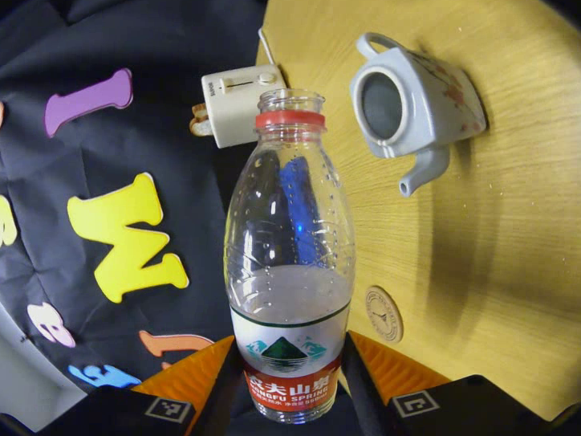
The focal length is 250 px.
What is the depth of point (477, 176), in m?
0.151
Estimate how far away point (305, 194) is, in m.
0.092
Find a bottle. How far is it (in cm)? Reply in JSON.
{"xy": [289, 240], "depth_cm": 9.1}
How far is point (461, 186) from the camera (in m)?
0.173
